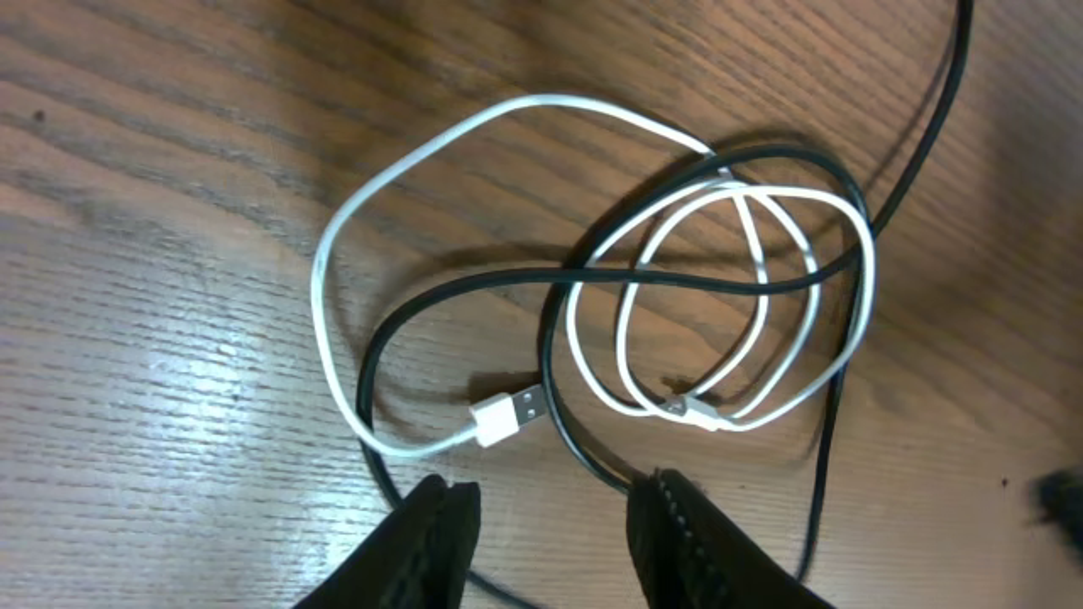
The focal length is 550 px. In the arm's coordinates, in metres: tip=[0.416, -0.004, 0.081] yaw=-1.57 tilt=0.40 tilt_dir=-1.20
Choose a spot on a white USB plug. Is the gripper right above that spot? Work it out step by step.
White USB plug: at (505, 411)
Where the gripper would land: (440, 329)
Offset right in the picture ≈ 0.017 m
Offset up in the picture ≈ -0.026 m
Picture right, in the arm's axes = (cos(yaw), sin(yaw)) = (cos(-1.57), sin(-1.57)) = (0.001, -1.000)
Picture up, in the arm's axes = (-sin(yaw), cos(yaw)) = (1.000, 0.001)
Move = offset right · picture right + offset up · picture up = 0.017 · (0.001, -1.000) + (-0.026) · (1.000, 0.001) = (-0.026, -0.017) m
New position = tip + move = (0.416, -0.004) + (-0.026, -0.017) = (0.390, -0.021) m
Distance to move = √((-0.026)² + (-0.017)²) = 0.031 m
Lined up (within 0.02 m)? 0.031 ≥ 0.02, so no
